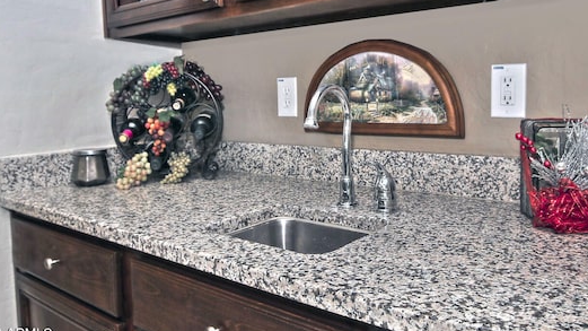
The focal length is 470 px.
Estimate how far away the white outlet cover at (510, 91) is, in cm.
104.6
